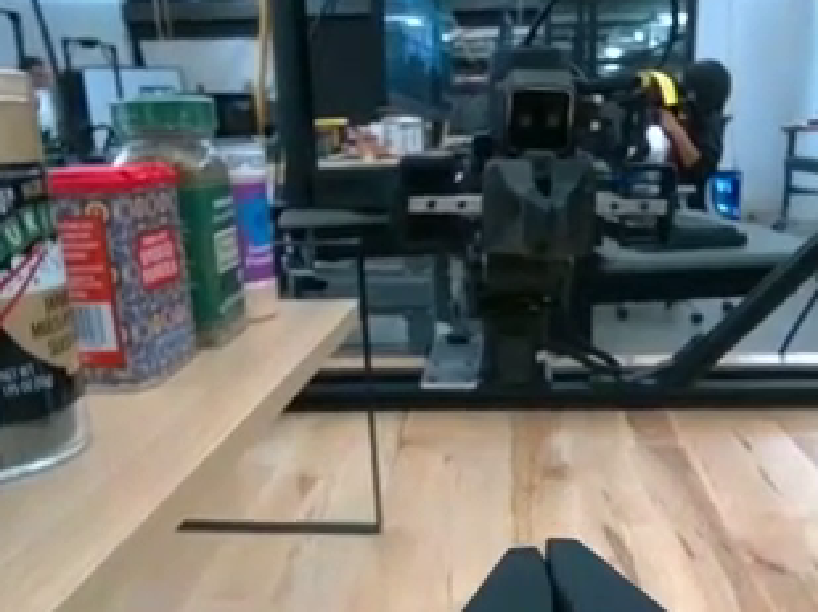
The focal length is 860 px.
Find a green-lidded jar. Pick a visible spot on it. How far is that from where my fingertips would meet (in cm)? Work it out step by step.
Where the fingertips would meet: pixel (551, 584), depth ~ 11.0 cm
Green-lidded jar: pixel (162, 123), depth ~ 37.6 cm
Forward = object depth - fingertip depth = 37.6 - 11.0 = 26.6 cm
Right of the fingertips ~ -14.7 cm
Down from the fingertips ~ -15.6 cm
Straight-line distance = sqrt(forward**2 + right**2 + down**2) = sqrt(26.6**2 + (-14.7)**2 + (-15.6)**2) = 34.2 cm
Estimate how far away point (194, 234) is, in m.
0.389
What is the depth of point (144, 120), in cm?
37.4
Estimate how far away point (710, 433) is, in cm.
72.9
